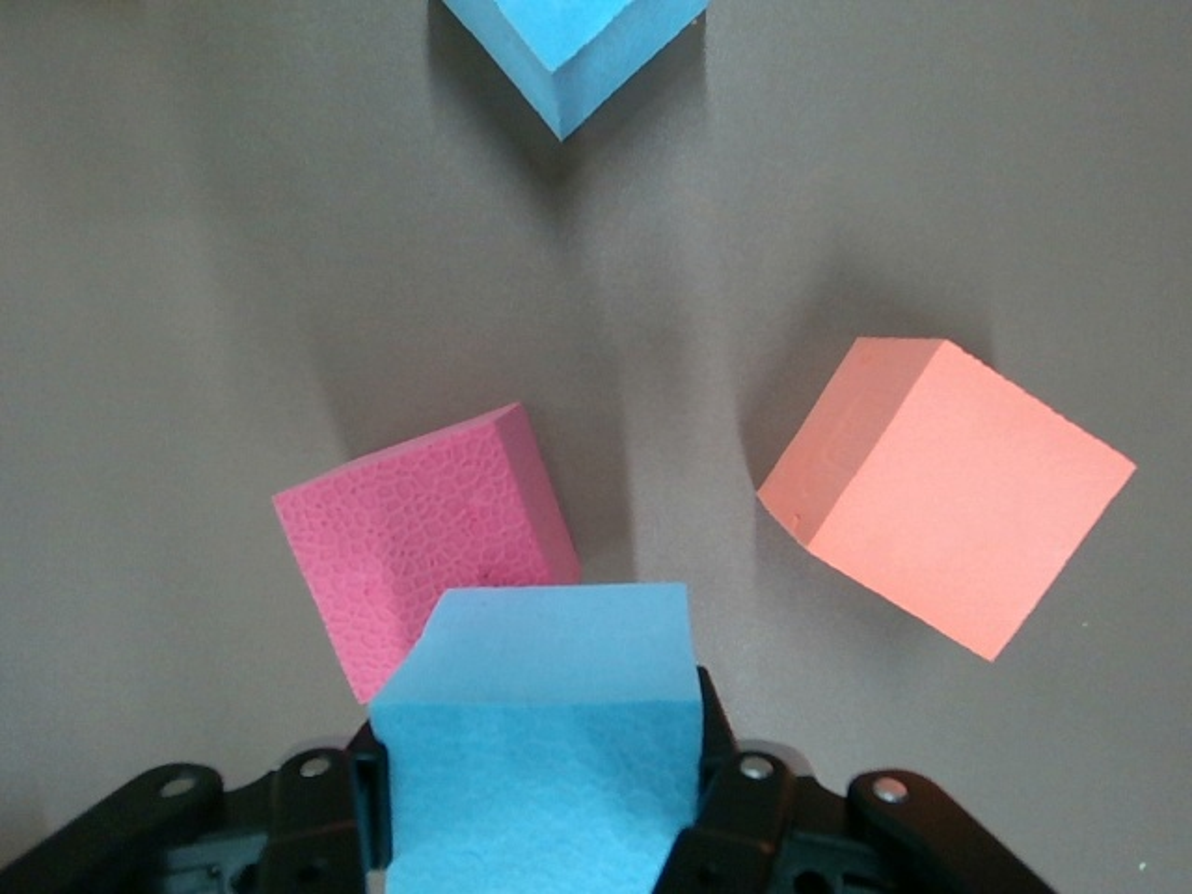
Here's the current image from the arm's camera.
[request] Suppose the pinkish-red block at pixel <444, 511> stays put and the orange block at pixel <928, 479> is blown toward it. Would the orange block at pixel <928, 479> drift to the right in the photo?
[reply] No
[request] If you traced a finger across the picture starting from its left side, would it hit the orange block at pixel <928, 479> after the blue block at pixel <541, 717>?
[reply] Yes
[request] If a portrait-mode effect kept the foreground crisp and blurred the background, which of the pinkish-red block at pixel <444, 511> or the blue block at pixel <541, 717> would end up sharper?
[reply] The blue block
